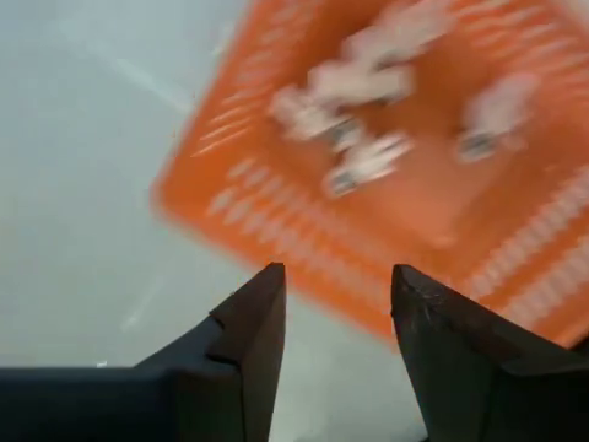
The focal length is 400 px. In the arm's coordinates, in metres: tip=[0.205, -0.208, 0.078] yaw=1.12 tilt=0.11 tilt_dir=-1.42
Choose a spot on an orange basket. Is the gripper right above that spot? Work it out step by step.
Orange basket: at (551, 227)
Going straight down, the gripper lands at: (349, 196)
Error right in the picture ≈ 0.086 m
Error up in the picture ≈ -0.010 m
Picture right, in the arm's axes = (cos(yaw), sin(yaw)) = (cos(1.12), sin(1.12)) = (0.436, 0.900)
Picture up, in the arm's axes = (-sin(yaw), cos(yaw)) = (-0.900, 0.436)
Move = error right · picture right + error up · picture up = 0.086 · (0.436, 0.900) + (-0.010) · (-0.900, 0.436) = (0.046, 0.073) m
Target = tip + move = (0.205, -0.208) + (0.046, 0.073) = (0.251, -0.135) m
Distance to move = √(0.046² + 0.073²) = 0.086 m
Lined up (within 0.02 m)? 0.086 ≥ 0.02, so no
